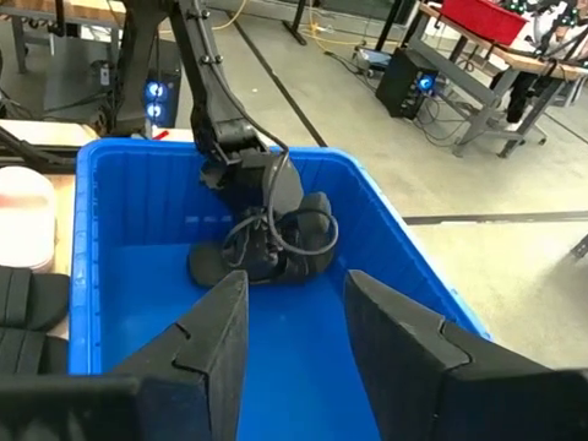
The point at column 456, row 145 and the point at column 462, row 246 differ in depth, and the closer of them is the point at column 462, row 246.
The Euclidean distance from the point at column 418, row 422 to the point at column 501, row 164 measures 4.00 metres.
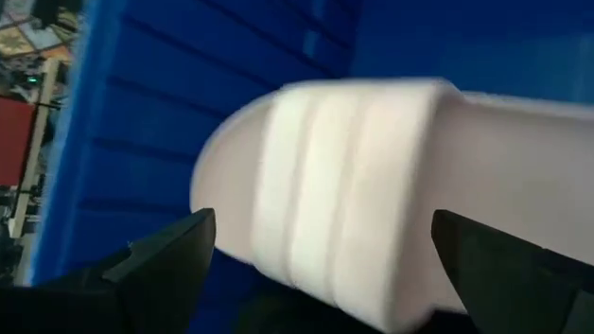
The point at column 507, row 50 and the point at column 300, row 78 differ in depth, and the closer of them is the point at column 507, row 50.
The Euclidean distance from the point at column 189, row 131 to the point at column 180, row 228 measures 0.11 metres.
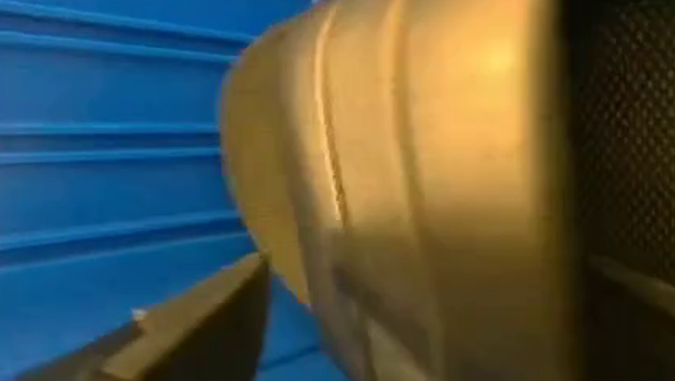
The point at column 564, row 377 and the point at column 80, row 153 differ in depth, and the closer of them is the point at column 564, row 377.
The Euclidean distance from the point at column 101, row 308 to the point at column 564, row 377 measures 0.13 metres.
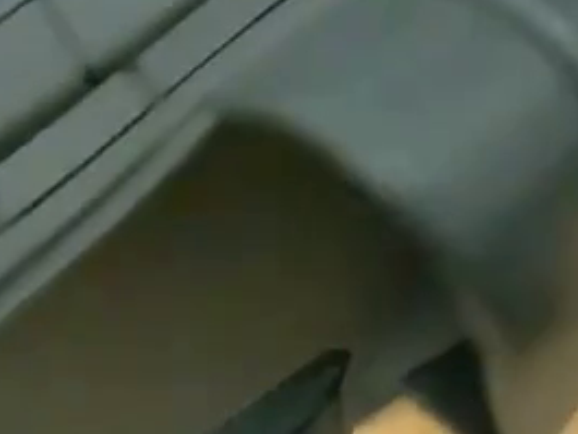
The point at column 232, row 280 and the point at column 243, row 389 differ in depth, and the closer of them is the point at column 232, row 280.
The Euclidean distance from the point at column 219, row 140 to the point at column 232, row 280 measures 0.03 metres.
